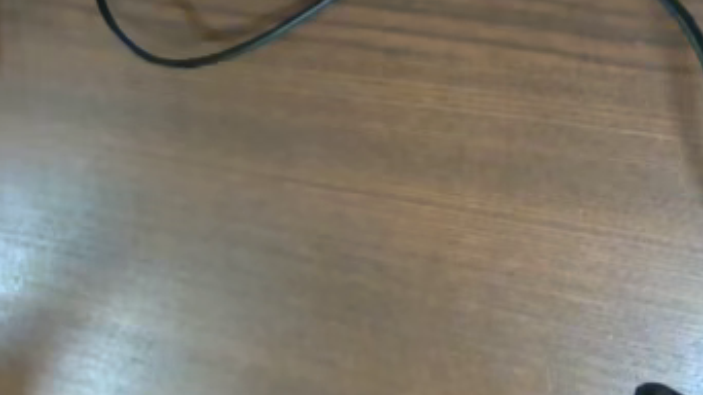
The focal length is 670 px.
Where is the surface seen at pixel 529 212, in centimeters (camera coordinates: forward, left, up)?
(30.4, -7.9, -0.7)

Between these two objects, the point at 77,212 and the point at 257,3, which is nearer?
the point at 257,3

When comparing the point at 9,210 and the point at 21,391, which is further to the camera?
the point at 21,391

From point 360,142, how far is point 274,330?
113mm

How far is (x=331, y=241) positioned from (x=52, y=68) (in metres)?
0.186

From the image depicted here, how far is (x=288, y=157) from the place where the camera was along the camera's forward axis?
33.2 centimetres

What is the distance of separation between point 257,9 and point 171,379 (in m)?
0.216

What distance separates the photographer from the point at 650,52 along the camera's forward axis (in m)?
0.274

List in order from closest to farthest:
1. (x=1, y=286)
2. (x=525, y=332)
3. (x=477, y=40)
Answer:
(x=477, y=40)
(x=525, y=332)
(x=1, y=286)

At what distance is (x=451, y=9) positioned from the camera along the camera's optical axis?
293mm

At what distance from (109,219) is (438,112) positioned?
0.196 m

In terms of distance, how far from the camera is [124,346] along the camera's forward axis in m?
0.390

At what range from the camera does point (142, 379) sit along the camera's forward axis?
0.391 meters

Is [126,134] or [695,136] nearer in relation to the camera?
[695,136]

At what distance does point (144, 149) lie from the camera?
35.5 centimetres

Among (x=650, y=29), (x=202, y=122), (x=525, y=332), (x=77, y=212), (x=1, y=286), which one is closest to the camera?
(x=650, y=29)

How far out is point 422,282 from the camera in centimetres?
32.6

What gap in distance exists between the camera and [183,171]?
0.351 metres

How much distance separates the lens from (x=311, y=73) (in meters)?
0.318

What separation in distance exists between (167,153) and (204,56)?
0.057 meters

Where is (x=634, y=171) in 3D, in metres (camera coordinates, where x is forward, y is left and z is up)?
(0.287, -0.118, 0.011)

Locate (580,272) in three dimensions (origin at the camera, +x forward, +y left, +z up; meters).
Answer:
(0.303, -0.101, -0.033)

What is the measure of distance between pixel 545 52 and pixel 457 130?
50 mm
